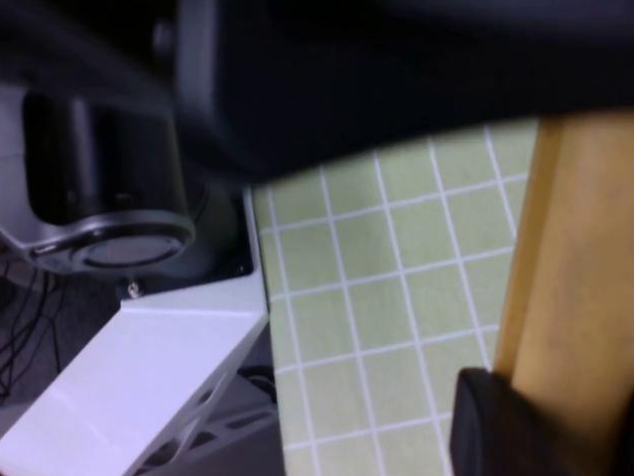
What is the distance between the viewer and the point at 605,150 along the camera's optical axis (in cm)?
7.6

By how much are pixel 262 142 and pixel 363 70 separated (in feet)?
0.049

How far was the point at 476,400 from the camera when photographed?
0.333 feet

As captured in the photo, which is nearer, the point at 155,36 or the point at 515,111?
the point at 515,111

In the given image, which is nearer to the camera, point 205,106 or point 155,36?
point 205,106

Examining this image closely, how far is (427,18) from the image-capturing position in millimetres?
73

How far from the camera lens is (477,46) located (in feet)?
0.234

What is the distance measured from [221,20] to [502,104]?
34 millimetres

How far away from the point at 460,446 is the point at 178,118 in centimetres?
7.8

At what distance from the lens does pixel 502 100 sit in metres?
0.074

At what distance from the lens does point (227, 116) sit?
7.3 cm

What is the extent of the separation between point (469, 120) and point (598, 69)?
0.015m

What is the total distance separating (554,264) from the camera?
8.3 centimetres

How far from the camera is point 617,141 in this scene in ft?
0.248

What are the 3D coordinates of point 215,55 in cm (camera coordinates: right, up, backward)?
(-1.1, 2.0, -7.0)

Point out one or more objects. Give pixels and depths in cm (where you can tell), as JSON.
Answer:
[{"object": "flat orange-yellow handle", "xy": [579, 249], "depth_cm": 8.0}, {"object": "white bracket", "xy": [136, 370]}]

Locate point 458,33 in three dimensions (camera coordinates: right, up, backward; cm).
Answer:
(1.6, 2.4, -7.2)
